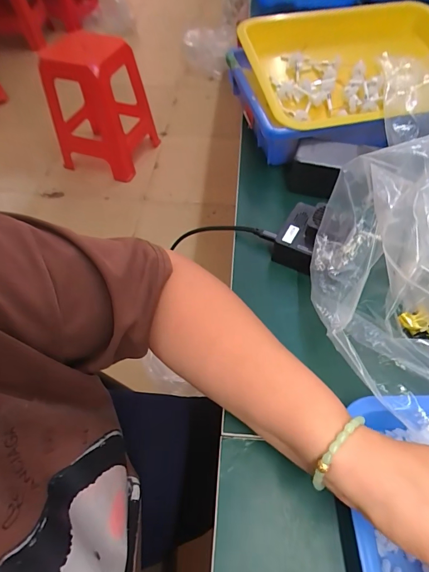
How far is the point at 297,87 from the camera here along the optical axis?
491mm

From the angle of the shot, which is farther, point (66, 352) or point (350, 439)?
point (66, 352)

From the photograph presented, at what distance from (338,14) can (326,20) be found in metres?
0.022

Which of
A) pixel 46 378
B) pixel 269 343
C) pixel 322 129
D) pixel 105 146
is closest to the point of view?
pixel 46 378

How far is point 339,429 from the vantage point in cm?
21.2

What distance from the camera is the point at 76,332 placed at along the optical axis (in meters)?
0.242

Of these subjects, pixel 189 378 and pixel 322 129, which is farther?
pixel 322 129

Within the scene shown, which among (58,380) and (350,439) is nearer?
(350,439)

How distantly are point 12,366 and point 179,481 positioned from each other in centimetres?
43.6

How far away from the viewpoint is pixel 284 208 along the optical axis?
460mm

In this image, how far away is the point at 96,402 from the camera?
0.298m

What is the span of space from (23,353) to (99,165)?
1.504m

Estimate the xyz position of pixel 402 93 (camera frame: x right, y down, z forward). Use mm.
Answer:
(234, -239, 428)

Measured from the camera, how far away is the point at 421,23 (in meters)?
0.573

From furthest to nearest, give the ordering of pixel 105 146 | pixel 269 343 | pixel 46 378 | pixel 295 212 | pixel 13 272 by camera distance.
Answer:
pixel 105 146, pixel 295 212, pixel 269 343, pixel 46 378, pixel 13 272

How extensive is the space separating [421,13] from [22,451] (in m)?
0.793

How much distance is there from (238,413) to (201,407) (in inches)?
12.95

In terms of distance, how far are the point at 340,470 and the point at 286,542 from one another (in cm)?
9.3

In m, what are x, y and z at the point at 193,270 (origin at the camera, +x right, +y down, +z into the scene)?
(-0.020, -0.014, 0.313)

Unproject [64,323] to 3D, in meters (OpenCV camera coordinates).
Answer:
(-0.102, 0.025, 0.232)

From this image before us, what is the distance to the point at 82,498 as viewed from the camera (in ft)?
0.840

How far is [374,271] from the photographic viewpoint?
0.339 m

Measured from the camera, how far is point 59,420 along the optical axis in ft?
0.807
